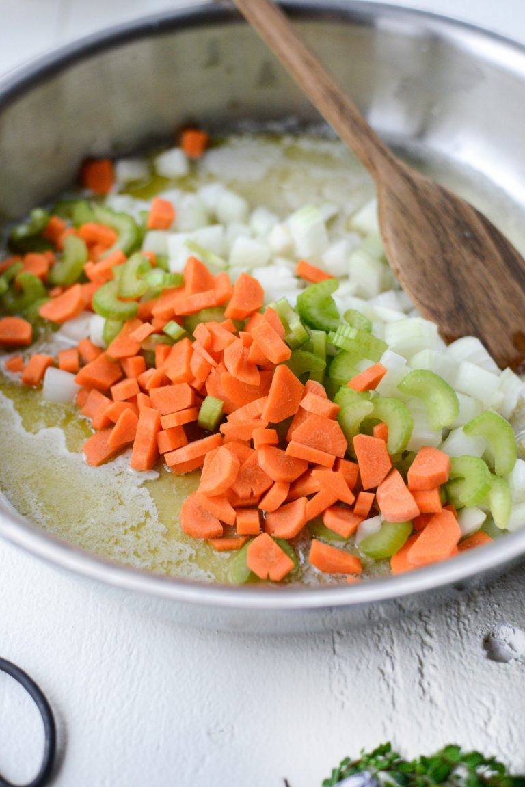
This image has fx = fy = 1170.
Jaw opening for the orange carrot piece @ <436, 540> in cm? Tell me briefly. Around 1.6 centimeters across.
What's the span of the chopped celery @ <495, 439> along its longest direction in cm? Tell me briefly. Roughly 2.7 centimeters at its longest.
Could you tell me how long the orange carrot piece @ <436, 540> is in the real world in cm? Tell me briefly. 2.6 centimeters end to end.
